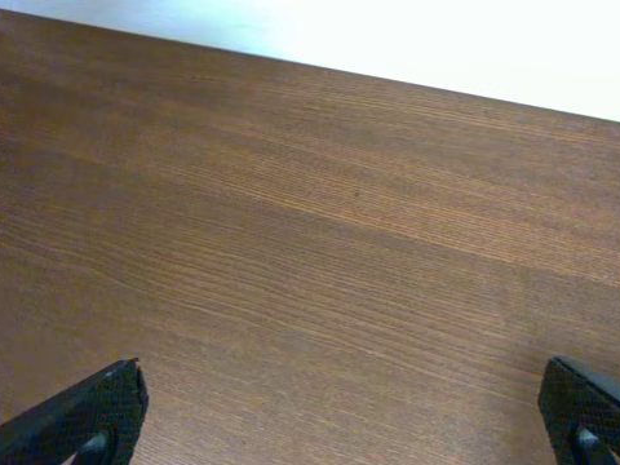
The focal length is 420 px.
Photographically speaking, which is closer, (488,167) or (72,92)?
(488,167)

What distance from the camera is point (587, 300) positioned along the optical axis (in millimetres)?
315

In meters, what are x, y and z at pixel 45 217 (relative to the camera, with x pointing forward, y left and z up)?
(0.425, 0.253, 0.014)

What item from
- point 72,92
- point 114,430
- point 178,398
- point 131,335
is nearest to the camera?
point 114,430

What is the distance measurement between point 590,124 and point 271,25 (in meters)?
0.305

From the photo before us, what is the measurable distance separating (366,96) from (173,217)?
0.215 m

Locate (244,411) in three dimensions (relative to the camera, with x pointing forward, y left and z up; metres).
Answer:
(0.339, 0.051, -0.143)

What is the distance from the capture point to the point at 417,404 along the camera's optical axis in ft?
1.039

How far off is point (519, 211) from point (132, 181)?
359 mm

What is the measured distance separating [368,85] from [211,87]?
6.32 inches

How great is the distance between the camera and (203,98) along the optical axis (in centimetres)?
43.4

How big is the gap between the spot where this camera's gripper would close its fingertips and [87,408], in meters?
0.050

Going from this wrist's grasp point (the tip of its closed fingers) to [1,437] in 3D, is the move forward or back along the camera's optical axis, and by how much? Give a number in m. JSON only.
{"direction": "back", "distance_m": 0.030}

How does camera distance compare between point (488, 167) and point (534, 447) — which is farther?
point (488, 167)

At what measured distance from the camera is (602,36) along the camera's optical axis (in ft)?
0.931

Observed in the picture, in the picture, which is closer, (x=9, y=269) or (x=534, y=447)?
(x=534, y=447)

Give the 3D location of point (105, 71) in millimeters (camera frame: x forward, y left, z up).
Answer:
(466, 218, 172)

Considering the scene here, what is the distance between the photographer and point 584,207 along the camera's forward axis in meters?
0.336

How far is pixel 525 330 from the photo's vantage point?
0.318 meters

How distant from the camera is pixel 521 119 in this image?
369 millimetres

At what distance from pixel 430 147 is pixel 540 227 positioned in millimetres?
118

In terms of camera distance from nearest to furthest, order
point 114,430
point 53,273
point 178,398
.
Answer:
point 114,430, point 178,398, point 53,273

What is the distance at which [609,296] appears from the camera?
313mm

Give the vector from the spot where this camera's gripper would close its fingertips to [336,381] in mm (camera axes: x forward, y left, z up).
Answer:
(238, -14, -85)

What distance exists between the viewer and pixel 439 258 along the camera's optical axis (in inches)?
13.62

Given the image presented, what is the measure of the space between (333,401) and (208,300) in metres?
0.136

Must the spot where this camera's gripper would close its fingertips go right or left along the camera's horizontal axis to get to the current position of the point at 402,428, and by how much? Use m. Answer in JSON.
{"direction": "right", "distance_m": 0.063}
